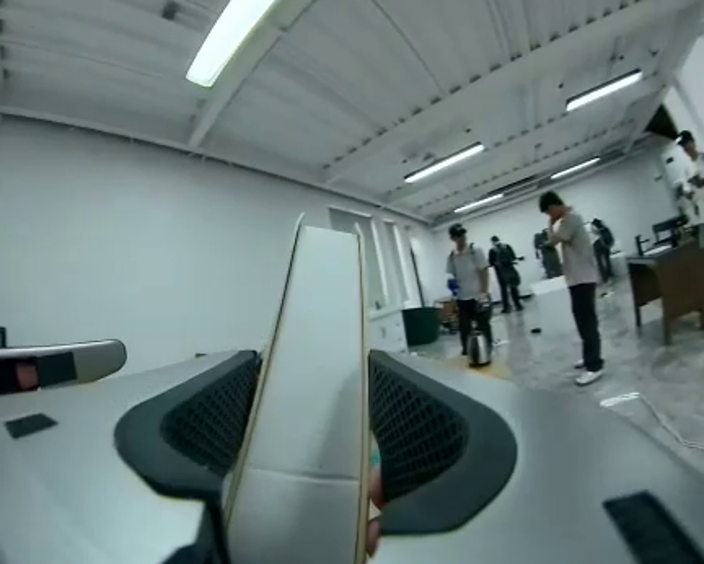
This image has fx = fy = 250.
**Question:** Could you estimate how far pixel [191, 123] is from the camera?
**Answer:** The camera is 1.76 m from pixel [191, 123].

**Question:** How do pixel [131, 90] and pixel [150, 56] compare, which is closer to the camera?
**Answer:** Pixel [150, 56] sits closer.

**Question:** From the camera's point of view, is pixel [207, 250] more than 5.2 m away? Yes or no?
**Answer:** No.

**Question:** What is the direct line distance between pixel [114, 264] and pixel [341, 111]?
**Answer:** Approximately 2.62 m.

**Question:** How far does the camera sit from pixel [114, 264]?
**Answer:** I'd estimate 1.44 m.

